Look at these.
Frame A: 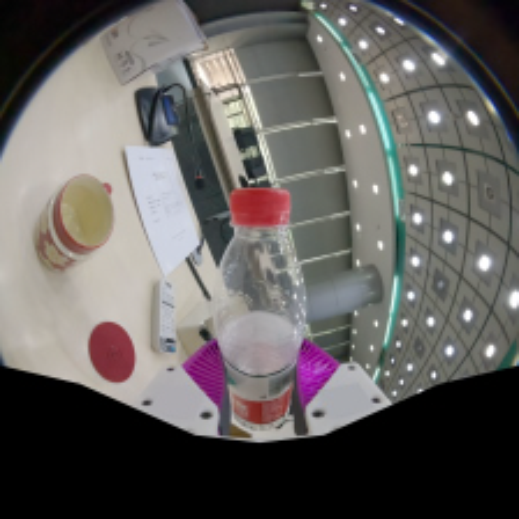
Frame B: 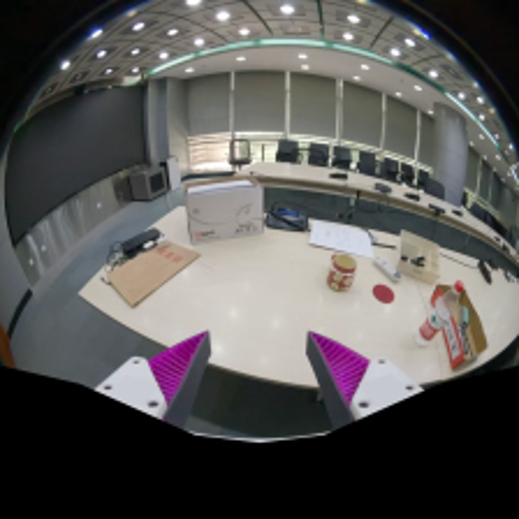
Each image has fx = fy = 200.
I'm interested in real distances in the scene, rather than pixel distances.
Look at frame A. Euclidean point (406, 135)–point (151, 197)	3.06 metres.
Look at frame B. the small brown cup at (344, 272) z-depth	0.57 metres.
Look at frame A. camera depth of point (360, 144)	3.30 metres.
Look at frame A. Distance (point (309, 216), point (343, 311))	2.66 metres.
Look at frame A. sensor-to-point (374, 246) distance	4.16 metres.
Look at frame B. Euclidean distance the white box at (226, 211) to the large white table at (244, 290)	0.34 metres.
